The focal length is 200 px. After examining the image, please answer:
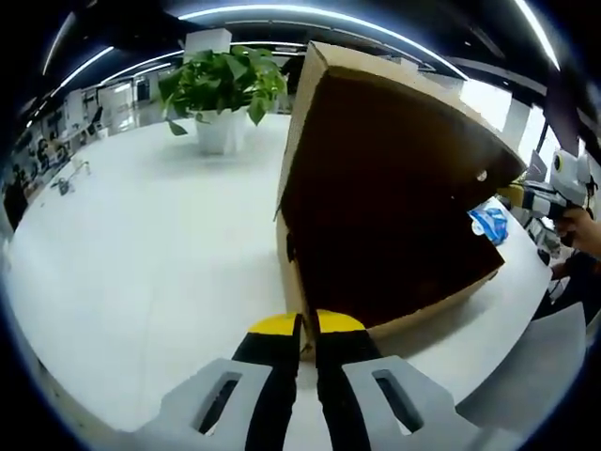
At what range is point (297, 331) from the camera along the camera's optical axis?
0.09 m

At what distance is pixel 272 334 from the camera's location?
0.08 metres

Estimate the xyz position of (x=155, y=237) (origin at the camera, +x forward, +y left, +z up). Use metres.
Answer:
(0.243, 0.238, -0.021)

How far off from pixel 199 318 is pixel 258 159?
0.40 meters

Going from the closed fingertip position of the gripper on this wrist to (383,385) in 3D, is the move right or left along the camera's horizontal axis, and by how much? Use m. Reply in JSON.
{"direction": "right", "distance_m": 0.027}

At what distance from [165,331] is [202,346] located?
48 mm

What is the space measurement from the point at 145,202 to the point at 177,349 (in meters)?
0.30

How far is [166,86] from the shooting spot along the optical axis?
0.837 ft

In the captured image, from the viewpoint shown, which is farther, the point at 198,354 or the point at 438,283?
the point at 438,283

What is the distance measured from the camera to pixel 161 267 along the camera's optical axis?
0.21m

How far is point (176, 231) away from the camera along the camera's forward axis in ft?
0.85

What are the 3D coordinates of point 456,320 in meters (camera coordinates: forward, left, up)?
(0.199, -0.214, -0.139)

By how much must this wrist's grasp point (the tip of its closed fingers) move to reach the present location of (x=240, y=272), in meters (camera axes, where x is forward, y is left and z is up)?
(0.105, 0.080, -0.008)

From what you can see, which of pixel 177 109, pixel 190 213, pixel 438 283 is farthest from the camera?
pixel 177 109

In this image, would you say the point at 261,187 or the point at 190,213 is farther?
the point at 261,187

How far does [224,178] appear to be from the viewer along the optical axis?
388mm

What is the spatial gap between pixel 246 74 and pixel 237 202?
0.30 metres

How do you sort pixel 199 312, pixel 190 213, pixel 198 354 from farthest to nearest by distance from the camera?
1. pixel 190 213
2. pixel 199 312
3. pixel 198 354

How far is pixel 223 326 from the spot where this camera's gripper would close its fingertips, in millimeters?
115

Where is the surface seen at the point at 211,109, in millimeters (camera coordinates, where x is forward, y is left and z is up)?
(364, 222, 265)

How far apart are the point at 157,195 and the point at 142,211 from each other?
0.05m

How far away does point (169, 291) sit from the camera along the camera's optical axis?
18.7 centimetres

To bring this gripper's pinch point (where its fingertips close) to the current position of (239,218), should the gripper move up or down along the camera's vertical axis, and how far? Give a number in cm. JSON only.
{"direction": "up", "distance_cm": 5.9}

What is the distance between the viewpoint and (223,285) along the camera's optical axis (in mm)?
212

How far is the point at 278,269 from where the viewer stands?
0.24m

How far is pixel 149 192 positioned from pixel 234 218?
9.09 inches

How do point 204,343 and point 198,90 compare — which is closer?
point 204,343
